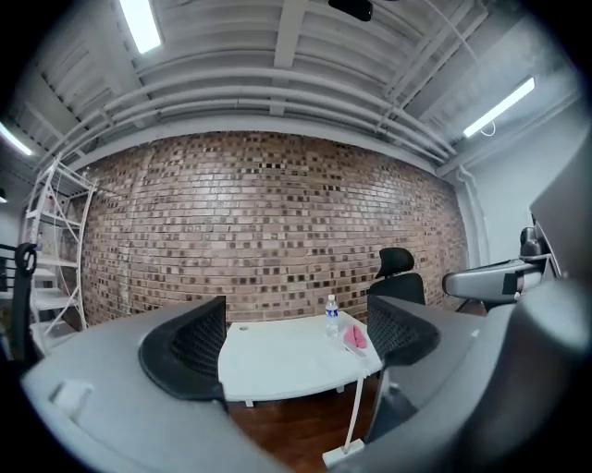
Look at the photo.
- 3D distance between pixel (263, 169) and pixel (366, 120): 122.3 centimeters
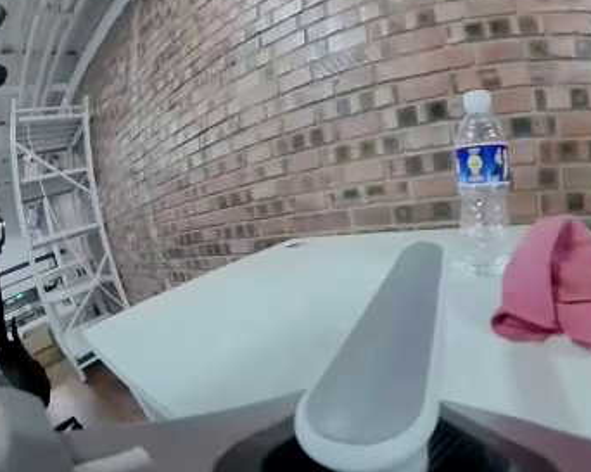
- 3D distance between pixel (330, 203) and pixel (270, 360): 55.8 centimeters
